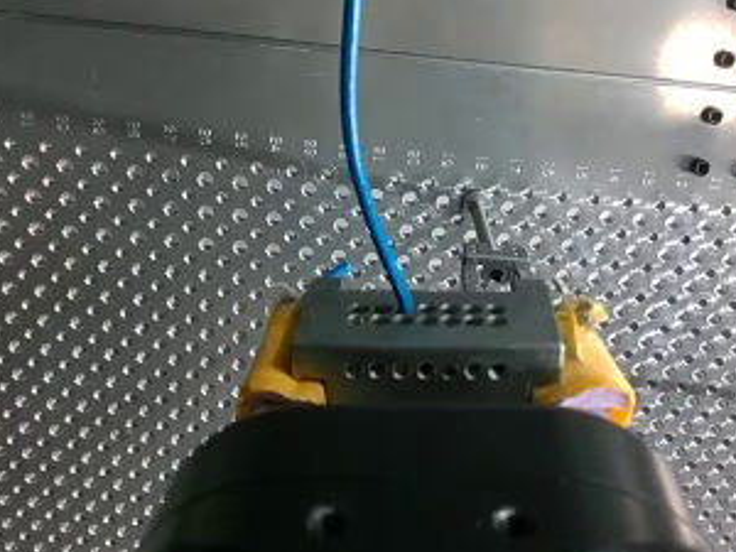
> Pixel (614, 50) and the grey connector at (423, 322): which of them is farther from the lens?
I think pixel (614, 50).
